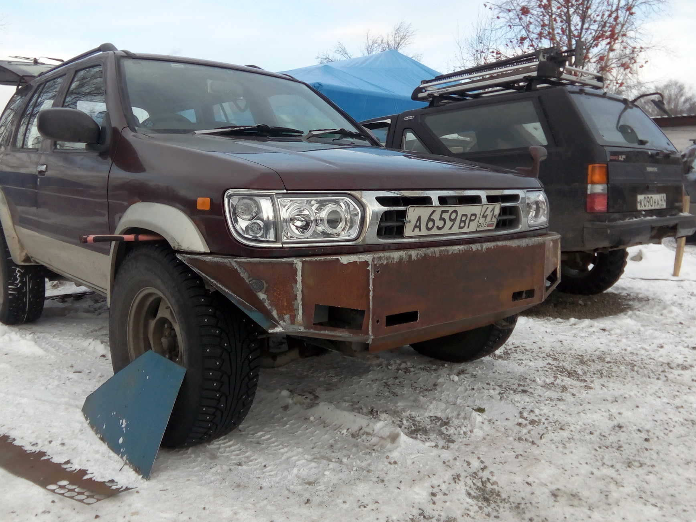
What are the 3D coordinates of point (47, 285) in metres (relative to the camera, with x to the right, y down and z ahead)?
(-3.16, 0.26, 5.77)

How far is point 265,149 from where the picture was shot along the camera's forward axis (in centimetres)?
227

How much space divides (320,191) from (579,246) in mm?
3003

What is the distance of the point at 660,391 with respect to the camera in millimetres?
2986

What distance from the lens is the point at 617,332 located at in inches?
163

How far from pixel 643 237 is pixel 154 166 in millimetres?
3853

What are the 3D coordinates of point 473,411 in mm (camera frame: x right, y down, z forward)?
(615, 736, 2690)

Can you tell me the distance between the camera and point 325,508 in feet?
6.20

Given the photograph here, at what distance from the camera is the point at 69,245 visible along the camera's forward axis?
2.99 metres

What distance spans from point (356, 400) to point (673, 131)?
2351 centimetres

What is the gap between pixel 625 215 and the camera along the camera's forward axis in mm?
4300

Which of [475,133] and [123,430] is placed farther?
[475,133]

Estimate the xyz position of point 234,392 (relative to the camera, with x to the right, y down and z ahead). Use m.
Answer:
(-0.44, 0.51, 2.13)

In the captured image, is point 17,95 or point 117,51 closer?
point 117,51

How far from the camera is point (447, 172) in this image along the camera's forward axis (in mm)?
2288

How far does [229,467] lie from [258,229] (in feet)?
3.17

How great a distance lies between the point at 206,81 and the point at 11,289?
2.22 meters

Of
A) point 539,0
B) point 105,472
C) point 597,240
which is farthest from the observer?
point 539,0

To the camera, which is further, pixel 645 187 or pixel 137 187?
pixel 645 187

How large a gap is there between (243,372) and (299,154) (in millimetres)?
891

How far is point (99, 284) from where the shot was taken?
111 inches

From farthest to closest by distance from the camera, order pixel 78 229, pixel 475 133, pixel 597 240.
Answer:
pixel 475 133
pixel 597 240
pixel 78 229

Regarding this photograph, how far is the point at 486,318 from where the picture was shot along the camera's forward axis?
233cm
